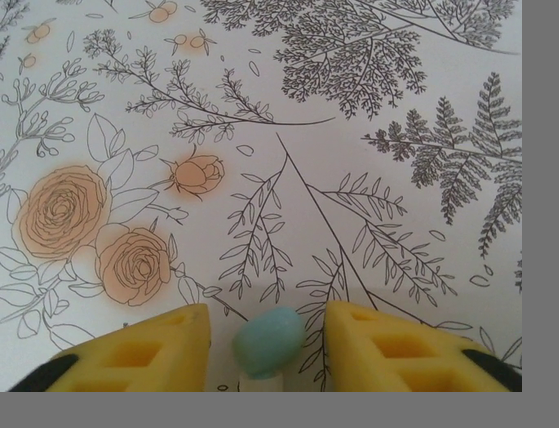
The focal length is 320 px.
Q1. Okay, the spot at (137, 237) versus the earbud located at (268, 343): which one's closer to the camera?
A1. The earbud located at (268, 343) sits closer.

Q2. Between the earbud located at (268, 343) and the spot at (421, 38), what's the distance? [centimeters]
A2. Estimated: 12.7 centimetres.

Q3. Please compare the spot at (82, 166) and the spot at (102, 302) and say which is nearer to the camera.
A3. I'd say the spot at (102, 302).

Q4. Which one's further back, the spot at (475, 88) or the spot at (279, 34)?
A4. The more distant is the spot at (279, 34).

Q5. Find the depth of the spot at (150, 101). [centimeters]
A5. Depth: 13.8 centimetres.

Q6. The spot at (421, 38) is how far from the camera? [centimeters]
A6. The camera is 12.7 centimetres from the spot at (421, 38).

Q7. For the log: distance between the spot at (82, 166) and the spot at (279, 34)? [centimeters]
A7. 10.2 centimetres or so.

